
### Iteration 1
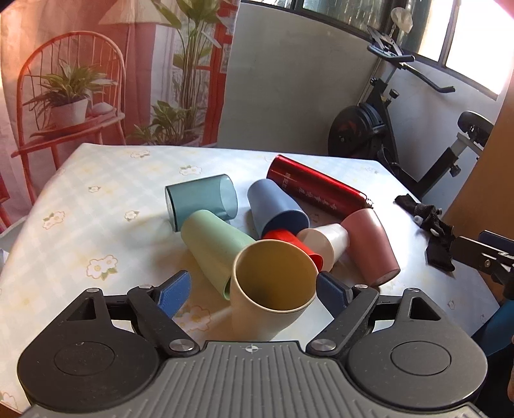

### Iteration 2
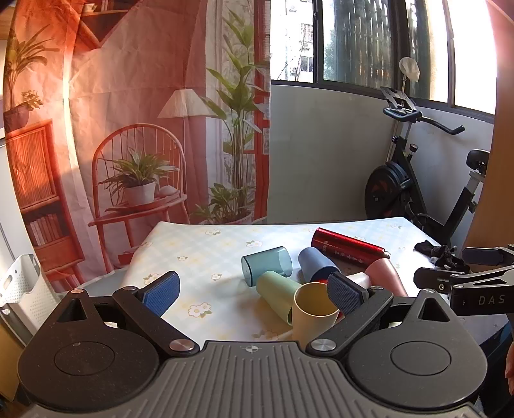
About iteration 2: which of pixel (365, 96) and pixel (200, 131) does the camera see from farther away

pixel (365, 96)

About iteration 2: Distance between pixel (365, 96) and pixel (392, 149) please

44.8 cm

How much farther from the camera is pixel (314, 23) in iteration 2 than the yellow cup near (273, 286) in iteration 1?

103.5 cm

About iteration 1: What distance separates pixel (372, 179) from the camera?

60.0 cm

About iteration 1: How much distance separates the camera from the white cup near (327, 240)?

29.1 cm

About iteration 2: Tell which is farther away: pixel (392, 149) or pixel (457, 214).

pixel (392, 149)

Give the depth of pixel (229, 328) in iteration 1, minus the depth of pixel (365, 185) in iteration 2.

-149.7 cm

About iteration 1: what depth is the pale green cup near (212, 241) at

26.3 cm

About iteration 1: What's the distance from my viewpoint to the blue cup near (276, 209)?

31.1 cm

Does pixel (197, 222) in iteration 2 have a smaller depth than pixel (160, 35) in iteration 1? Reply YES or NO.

NO

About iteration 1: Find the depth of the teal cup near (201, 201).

31.9 cm

